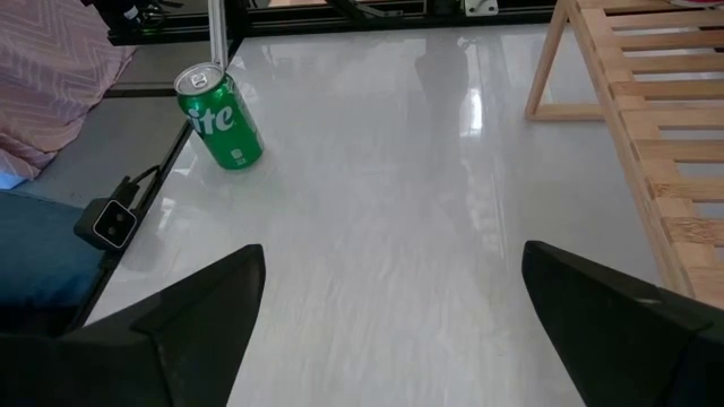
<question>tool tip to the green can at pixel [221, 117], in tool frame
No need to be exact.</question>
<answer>164 mm to the left, 2 mm up and 327 mm forward to get there.</answer>
